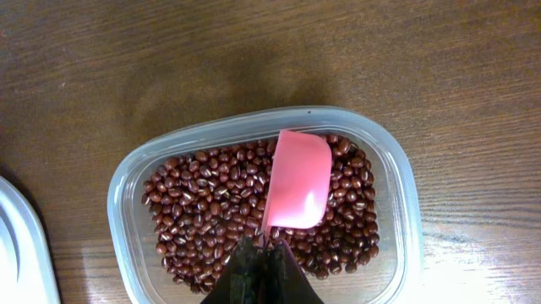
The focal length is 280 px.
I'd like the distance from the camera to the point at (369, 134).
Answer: roughly 0.129 m
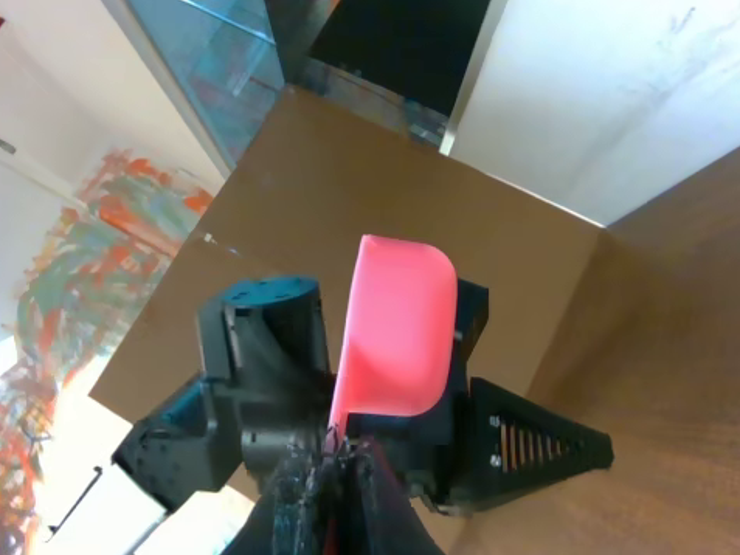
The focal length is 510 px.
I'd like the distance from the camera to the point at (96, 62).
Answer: roughly 1.728 m
